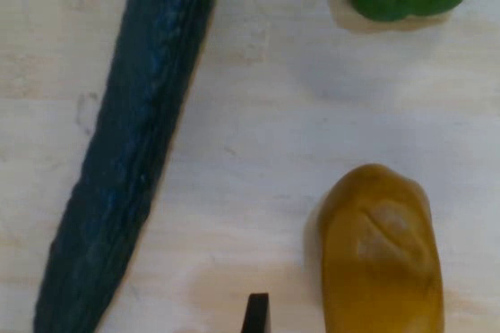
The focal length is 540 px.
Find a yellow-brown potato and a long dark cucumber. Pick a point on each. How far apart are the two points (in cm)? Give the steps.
Yellow-brown potato: pixel (383, 268), depth ≈ 22.0 cm
Long dark cucumber: pixel (112, 215), depth ≈ 24.8 cm
Offset in the image plane ≈ 12.1 cm
Depth offset = 24.8 - 22.0 = 2.8 cm
Total distance = sqrt(offset in the image plane^2 + depth offset^2) = sqrt(12.1^2 + 2.8^2) = 12.4 cm
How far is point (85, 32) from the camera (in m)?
0.30
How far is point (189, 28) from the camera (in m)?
0.25
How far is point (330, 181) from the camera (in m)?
0.28
